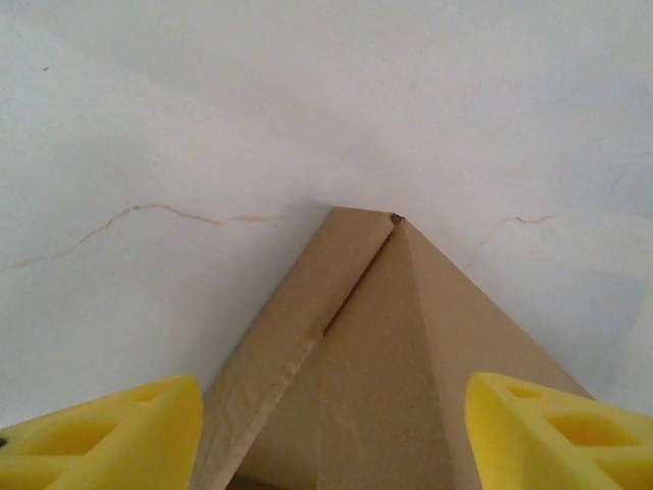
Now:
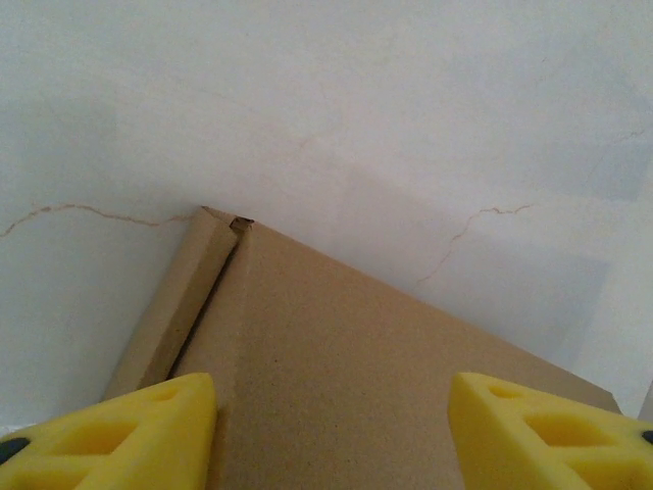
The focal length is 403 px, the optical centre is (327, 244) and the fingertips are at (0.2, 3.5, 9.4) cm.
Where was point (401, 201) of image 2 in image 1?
[431, 208]
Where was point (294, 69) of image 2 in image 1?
[334, 94]
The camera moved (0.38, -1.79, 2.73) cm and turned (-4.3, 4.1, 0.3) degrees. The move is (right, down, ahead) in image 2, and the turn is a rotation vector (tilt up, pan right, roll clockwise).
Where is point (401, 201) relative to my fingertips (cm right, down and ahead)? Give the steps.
Same point in image 1: (431, 208)
Lens distortion: small
Without the rotation = (431, 208) rotated by (4.3, -4.1, -0.3) degrees = (401, 178)
Shift in y = 178 − 201 = -23 px
Pixels from centre = 178 − 244 = -66 px
Depth = (focal length × move down − pixels from centre × move ahead) / shift = (403 × (-1.79) − (-66) × 2.73) / (-23) = (-721.37 − (-180.18)) / (-23) = -541.19 / (-23) = 23.5 cm
Right of the camera = (x − centre x) × depth / focal length = (401 − 327) × 23.5 / 403 = 4.3 cm
Down from the camera = (y − centre y) × depth / focal length = (201 − 244) × 23.5 / 403 = -2.5 cm
From the fingertips = (right, down, depth) − fingertips = (4.3, -2.5, 23.5) − (0.2, 3.5, 9.4) = (4.1, -6.0, 14.1) cm
Between the fingers? no
